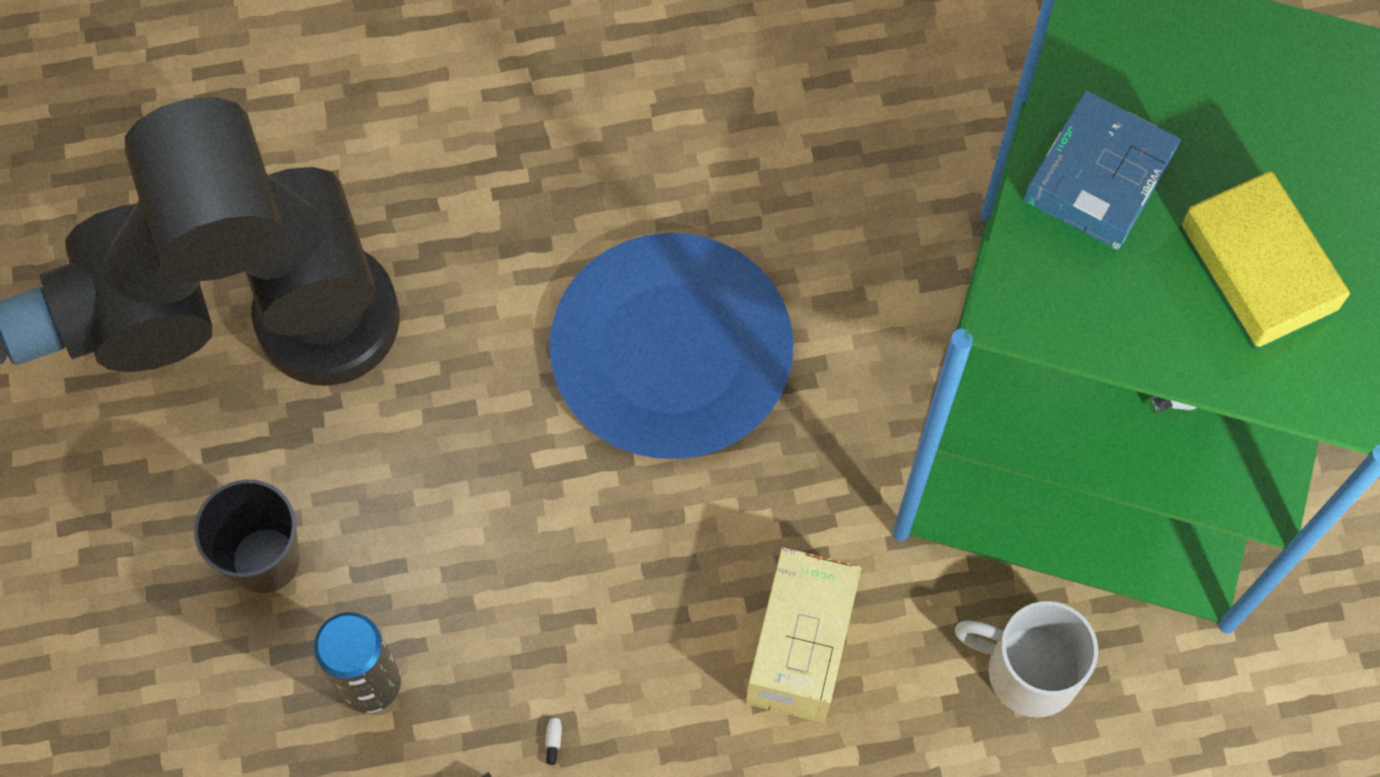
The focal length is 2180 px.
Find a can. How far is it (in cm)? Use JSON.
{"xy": [357, 662], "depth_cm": 169.9}
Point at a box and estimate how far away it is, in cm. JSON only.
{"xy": [1101, 170], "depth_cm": 147.4}
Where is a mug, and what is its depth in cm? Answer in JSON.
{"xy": [1037, 657], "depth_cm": 183.4}
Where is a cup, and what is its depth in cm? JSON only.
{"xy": [249, 534], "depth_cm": 187.0}
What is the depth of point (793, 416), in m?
1.914
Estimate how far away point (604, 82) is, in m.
2.031
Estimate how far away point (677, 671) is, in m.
1.833
